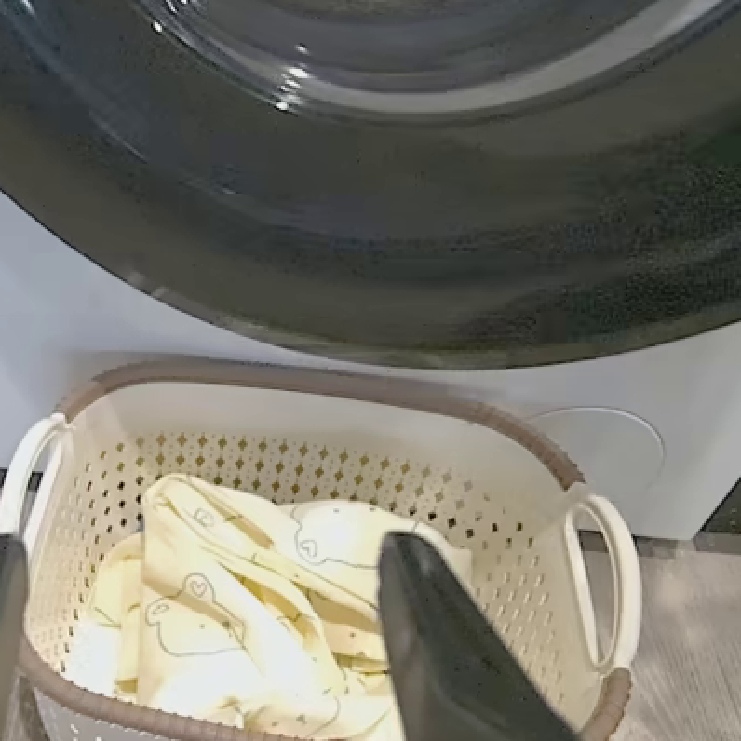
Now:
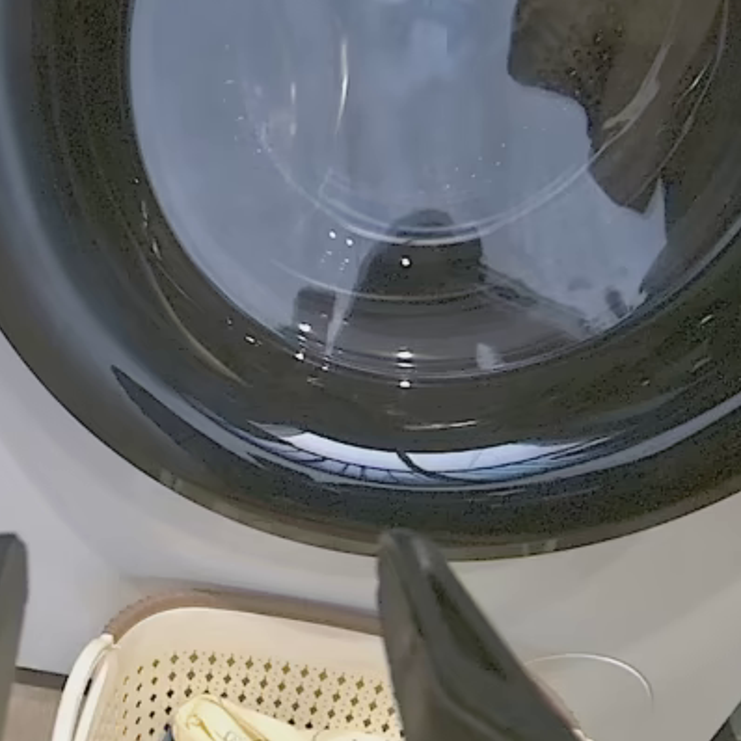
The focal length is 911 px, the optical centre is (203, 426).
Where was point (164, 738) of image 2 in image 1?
[135, 526]
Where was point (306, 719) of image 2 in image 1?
[286, 496]
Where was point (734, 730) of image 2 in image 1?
out of view
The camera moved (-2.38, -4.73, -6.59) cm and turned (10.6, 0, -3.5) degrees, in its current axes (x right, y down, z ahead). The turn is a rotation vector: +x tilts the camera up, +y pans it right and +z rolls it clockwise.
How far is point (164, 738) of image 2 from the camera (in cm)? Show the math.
In image 1: (135, 526)
Lens distortion: small
Without the rotation = (135, 526) rotated by (-10.6, 0, 3.5) degrees = (121, 697)
Disparity in x = 121 - 164 = -43 px
Pixels from centre = 121 - 203 = -82 px
Depth = (focal length × move right - pixels from centre × move ahead) / disparity = (911 × (-2.38) - (-82) × (-6.59)) / (-43) = (-2168.18 - 540.38) / (-43) = -2708.56 / (-43) = 63.0 cm
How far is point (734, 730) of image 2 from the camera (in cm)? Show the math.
In image 1: out of view, so can't triangulate
Depth ≈ 63.2 cm
